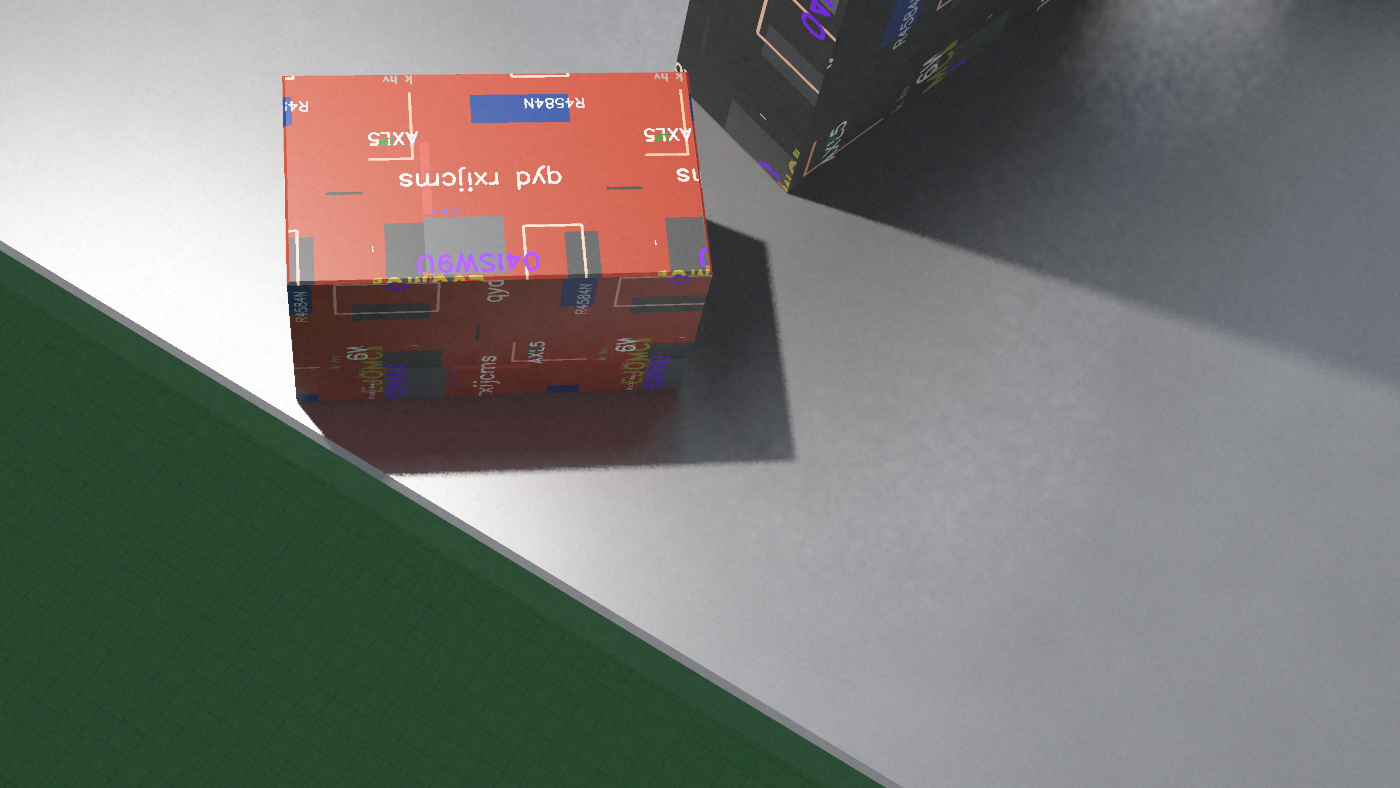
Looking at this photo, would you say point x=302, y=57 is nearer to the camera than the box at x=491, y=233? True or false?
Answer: false
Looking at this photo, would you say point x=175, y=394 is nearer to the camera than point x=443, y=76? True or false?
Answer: false
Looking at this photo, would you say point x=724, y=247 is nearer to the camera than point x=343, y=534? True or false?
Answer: true
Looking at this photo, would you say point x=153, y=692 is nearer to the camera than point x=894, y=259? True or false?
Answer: false
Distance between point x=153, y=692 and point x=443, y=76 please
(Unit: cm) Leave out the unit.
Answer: 100.0
